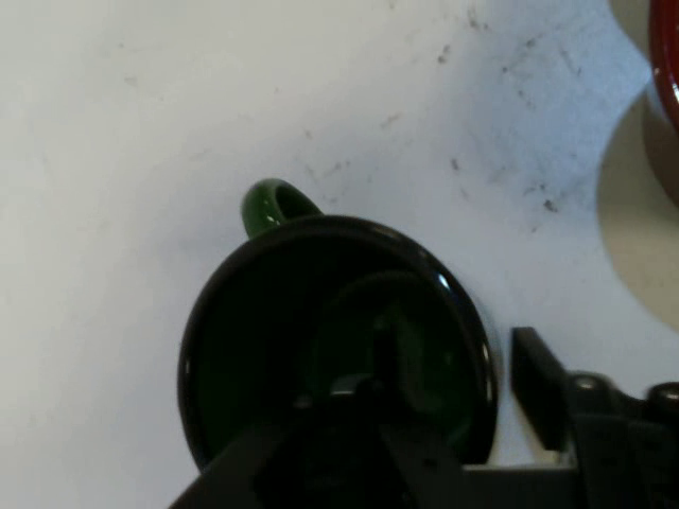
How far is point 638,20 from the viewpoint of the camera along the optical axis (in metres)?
0.219

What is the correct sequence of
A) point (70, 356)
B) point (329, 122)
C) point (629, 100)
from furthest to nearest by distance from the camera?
point (70, 356) → point (329, 122) → point (629, 100)

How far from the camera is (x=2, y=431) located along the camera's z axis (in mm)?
305

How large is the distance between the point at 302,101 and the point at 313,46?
0.074 ft

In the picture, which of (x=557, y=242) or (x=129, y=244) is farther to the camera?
(x=129, y=244)

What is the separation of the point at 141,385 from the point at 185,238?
67 mm

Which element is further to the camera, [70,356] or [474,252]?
[70,356]

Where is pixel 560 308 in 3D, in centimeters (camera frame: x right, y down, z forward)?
(7.6, 1.9, 22.3)

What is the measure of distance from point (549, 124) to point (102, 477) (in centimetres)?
23.6

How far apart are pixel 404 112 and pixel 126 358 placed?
0.160 meters

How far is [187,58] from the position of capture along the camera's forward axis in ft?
0.922

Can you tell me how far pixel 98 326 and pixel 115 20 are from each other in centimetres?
14.0

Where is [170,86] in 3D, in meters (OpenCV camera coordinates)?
(-0.074, -0.074, 0.283)

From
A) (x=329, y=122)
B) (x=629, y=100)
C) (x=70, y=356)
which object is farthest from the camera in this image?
(x=70, y=356)

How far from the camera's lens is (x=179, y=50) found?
0.283 m

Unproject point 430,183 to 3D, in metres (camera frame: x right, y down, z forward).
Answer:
(0.034, -0.026, 0.240)

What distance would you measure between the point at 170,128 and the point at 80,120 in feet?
0.161

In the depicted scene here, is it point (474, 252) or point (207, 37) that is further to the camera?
point (207, 37)

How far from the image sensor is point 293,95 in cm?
26.2

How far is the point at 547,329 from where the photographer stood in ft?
0.734

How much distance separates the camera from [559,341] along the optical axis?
0.223m

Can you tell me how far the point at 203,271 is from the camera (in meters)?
0.272

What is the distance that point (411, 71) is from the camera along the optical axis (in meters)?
0.245
